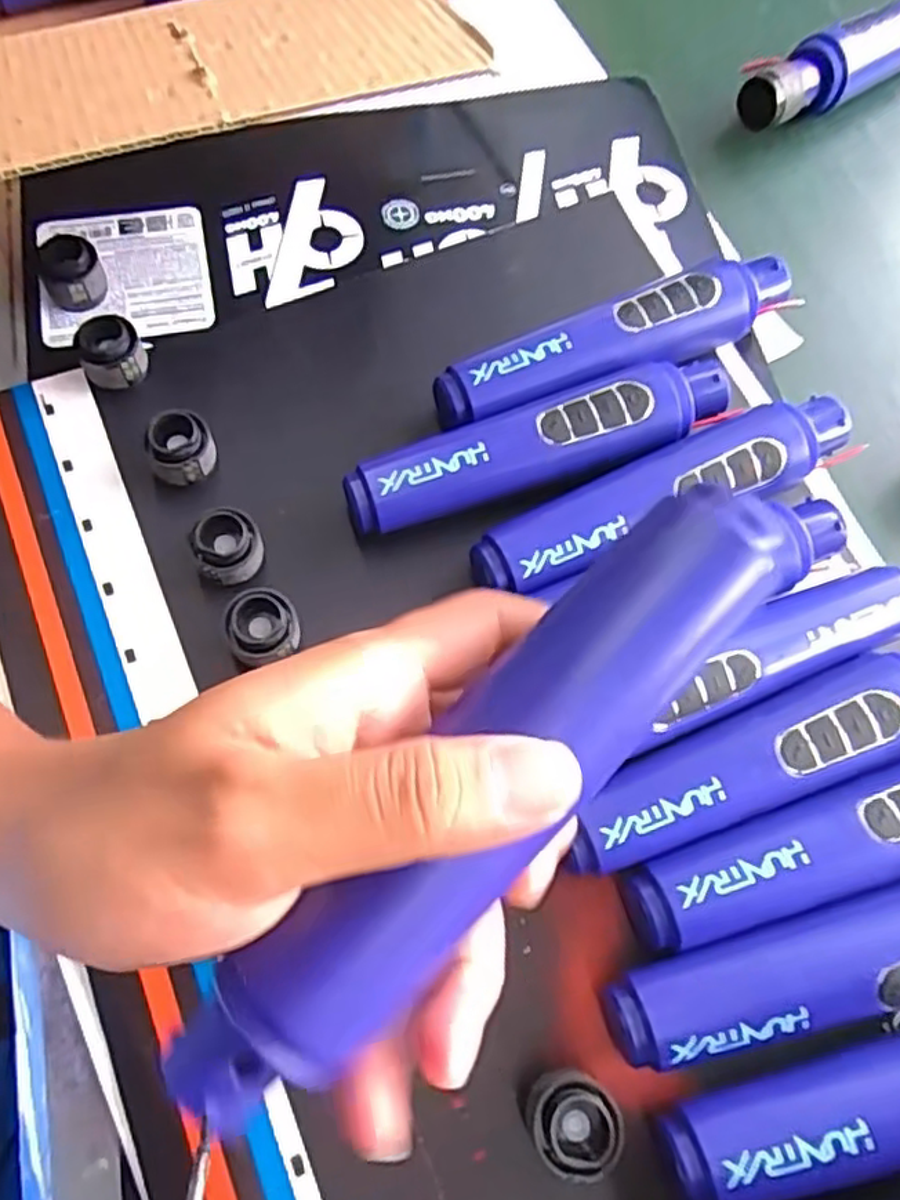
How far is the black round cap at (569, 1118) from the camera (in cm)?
26.4
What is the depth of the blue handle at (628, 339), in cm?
36.4
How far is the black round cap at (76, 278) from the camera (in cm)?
38.6
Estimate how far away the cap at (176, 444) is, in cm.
34.8
